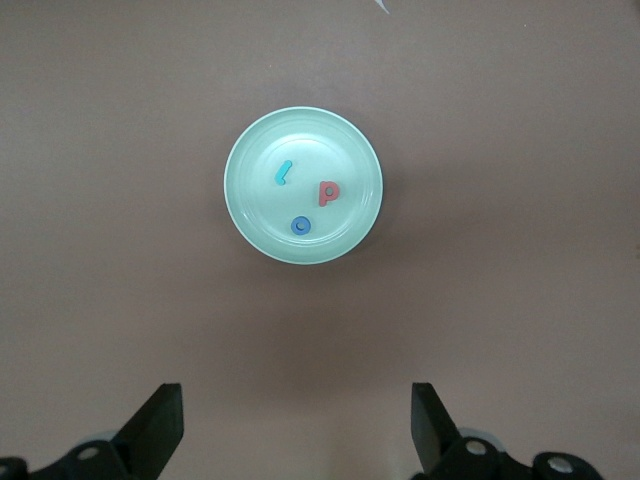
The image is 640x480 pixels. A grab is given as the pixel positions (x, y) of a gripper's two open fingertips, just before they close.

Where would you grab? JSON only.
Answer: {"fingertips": [[314, 184], [384, 188]]}

